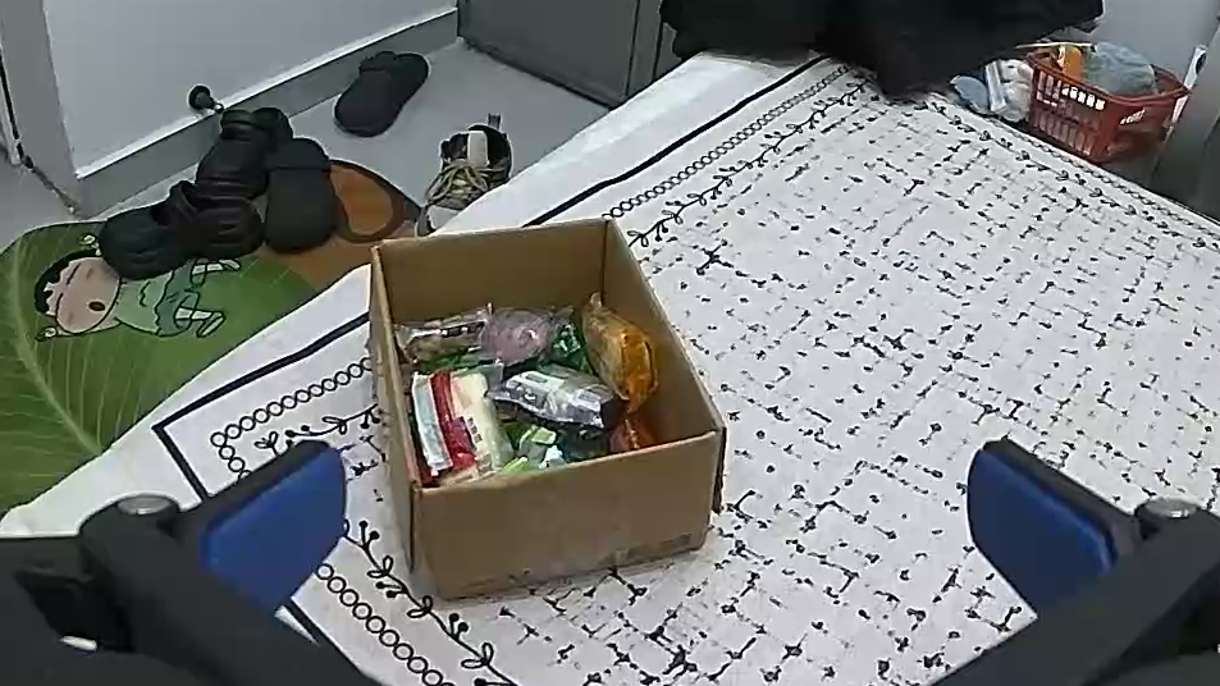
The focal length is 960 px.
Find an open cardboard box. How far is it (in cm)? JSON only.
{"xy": [542, 521], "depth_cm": 43.0}
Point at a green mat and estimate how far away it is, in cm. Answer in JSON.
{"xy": [81, 329], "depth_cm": 113.0}
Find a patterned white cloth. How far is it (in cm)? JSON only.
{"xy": [926, 342], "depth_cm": 64.6}
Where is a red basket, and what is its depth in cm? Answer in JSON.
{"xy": [1105, 105], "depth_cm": 86.9}
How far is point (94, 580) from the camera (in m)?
0.079
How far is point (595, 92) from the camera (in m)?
1.810
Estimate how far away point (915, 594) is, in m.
0.467
